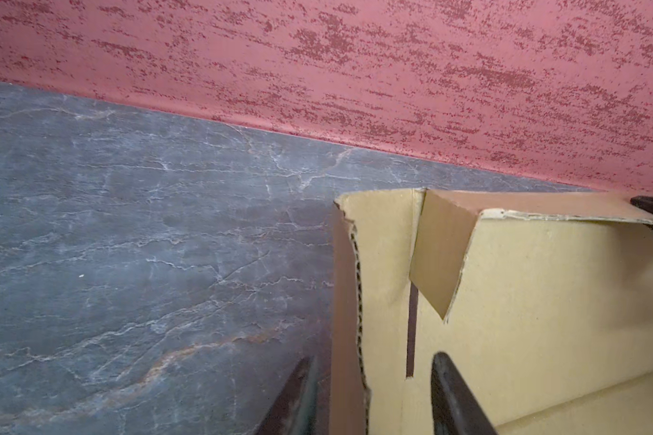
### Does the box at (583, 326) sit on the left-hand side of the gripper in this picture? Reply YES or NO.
NO

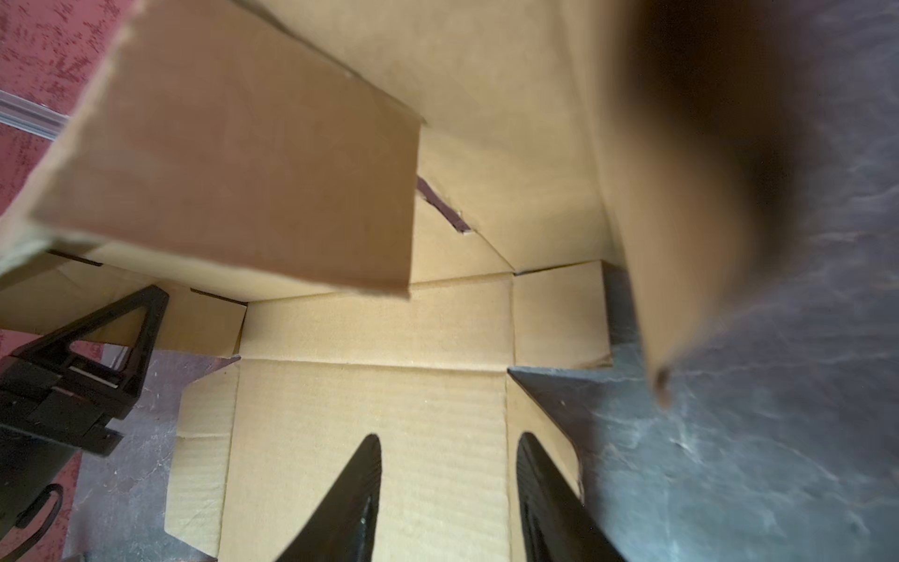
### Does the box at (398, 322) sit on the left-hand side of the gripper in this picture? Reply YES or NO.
YES

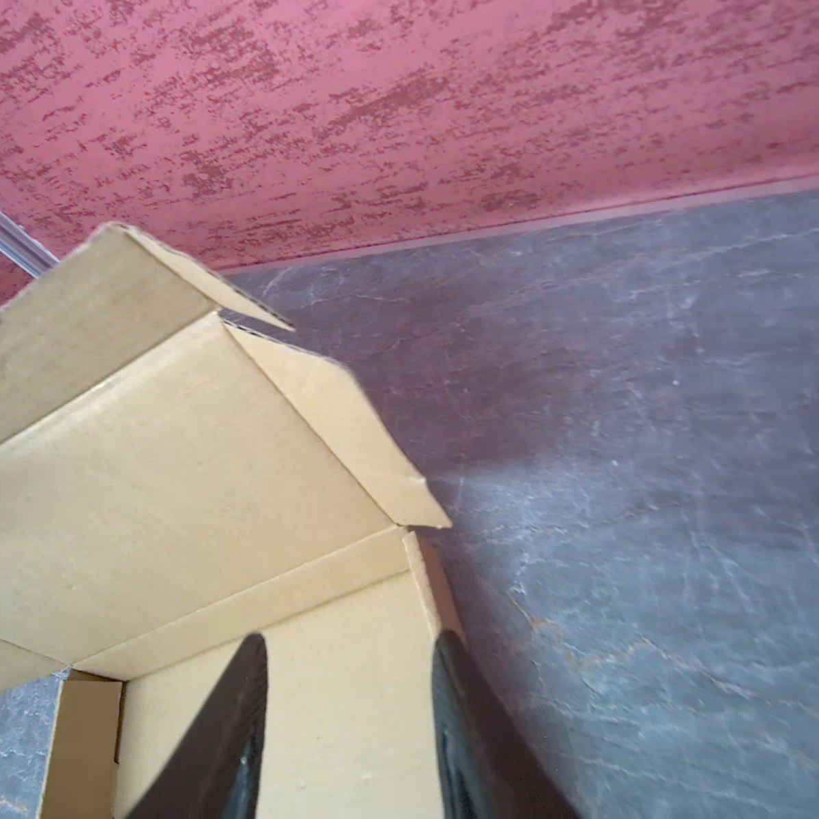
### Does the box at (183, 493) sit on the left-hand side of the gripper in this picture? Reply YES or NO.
YES

